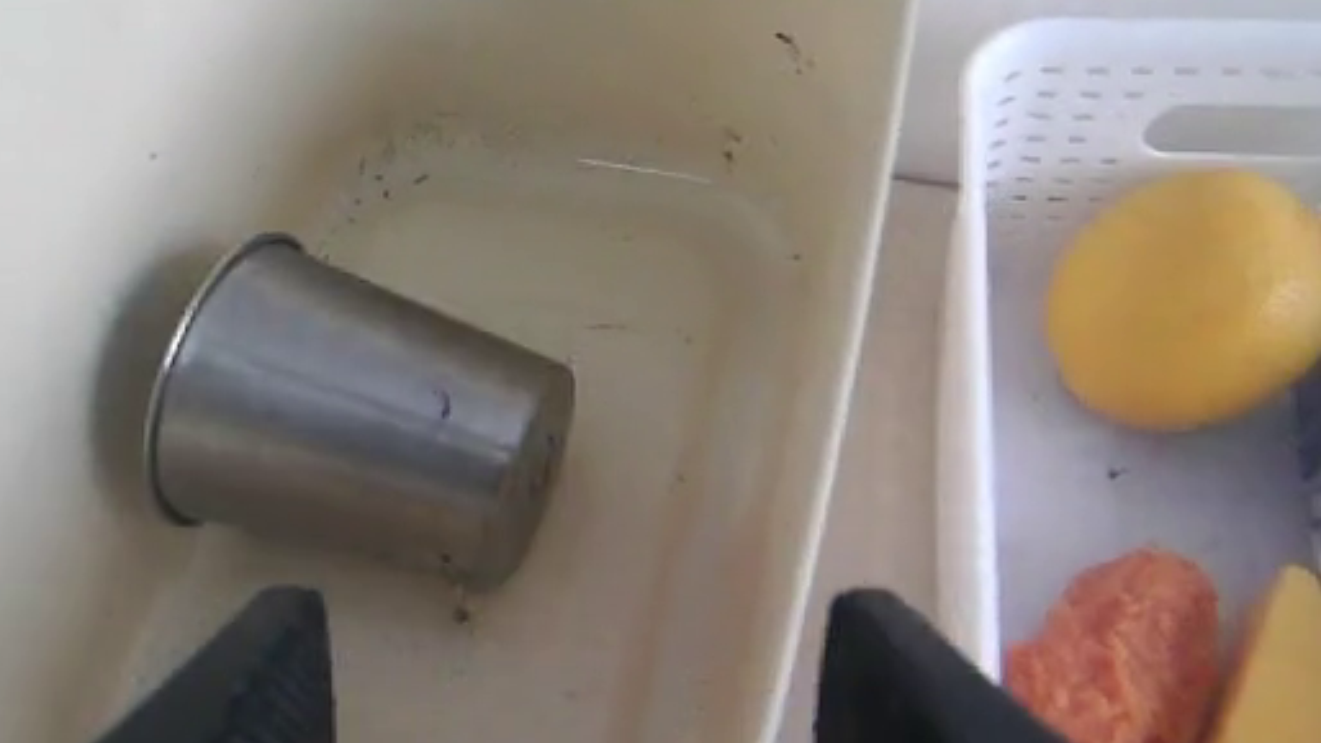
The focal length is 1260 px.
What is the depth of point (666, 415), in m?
0.337
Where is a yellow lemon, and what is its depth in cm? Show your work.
Location: (1201, 294)
Opposite edges: (1152, 184), (1237, 413)
Apparent span = √((1237 − 1152)² + (413 − 184)²) = 244 px
Physical span ≈ 5.5 cm
Distance from the camera = focal length × physical span ÷ apparent span = 1260 × 5.5 ÷ 244 = 28.4 cm
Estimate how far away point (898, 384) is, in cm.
33.6
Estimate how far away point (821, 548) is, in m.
0.319
